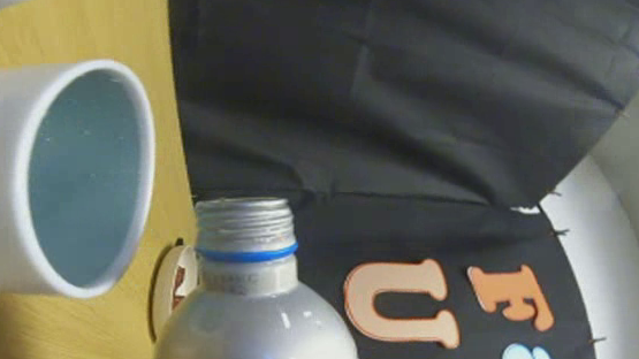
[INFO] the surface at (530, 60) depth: 769 mm
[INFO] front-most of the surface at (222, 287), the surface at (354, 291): the surface at (222, 287)
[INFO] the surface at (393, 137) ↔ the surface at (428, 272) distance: 439 mm
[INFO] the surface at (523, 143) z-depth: 973 mm
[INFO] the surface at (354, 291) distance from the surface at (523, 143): 687 mm
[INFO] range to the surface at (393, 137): 924 mm
